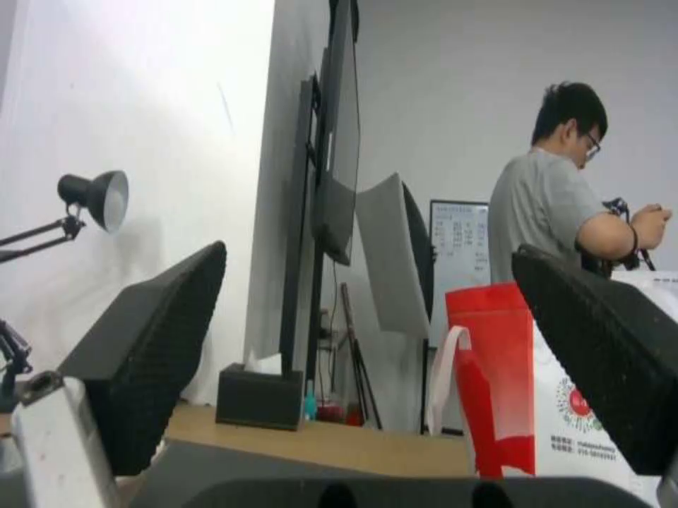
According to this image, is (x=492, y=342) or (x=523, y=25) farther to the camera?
(x=523, y=25)

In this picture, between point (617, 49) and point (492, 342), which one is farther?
point (617, 49)

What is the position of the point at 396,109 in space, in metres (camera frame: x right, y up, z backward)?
(0.549, 1.098, -3.317)

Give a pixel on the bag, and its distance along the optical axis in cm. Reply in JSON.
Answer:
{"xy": [508, 382], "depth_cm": 40.0}

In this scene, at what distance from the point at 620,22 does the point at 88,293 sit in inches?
161.13

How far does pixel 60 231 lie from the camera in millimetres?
1029

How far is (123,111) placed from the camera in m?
1.058

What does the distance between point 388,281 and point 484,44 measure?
7.484 ft

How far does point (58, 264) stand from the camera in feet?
3.382

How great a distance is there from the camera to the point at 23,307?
102.8cm

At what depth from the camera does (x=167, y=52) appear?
41.58 inches

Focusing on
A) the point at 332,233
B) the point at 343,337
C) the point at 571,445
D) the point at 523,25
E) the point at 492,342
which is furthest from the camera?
the point at 523,25

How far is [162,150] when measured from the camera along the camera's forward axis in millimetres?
1034

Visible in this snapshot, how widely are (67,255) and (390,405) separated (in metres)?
2.661

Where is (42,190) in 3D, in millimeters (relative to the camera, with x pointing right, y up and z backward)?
(-932, 162, -1061)

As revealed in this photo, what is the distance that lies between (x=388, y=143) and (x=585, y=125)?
7.142ft

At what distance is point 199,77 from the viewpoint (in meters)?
1.039

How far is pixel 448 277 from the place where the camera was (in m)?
2.738
